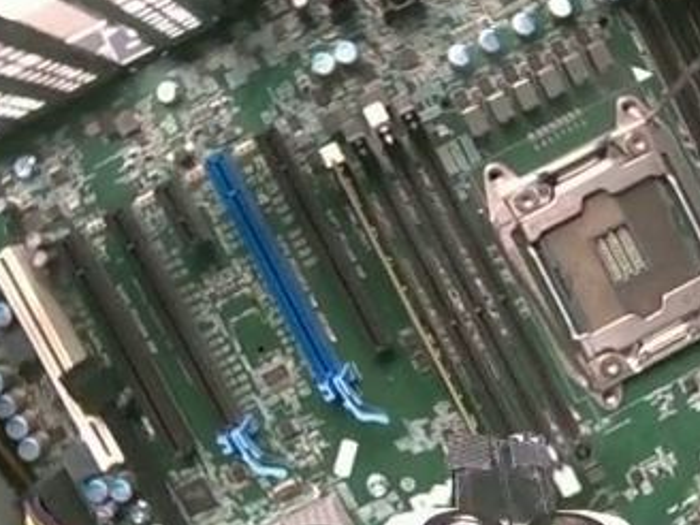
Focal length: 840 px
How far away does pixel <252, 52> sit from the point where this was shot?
310 mm

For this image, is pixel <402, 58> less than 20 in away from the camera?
Yes

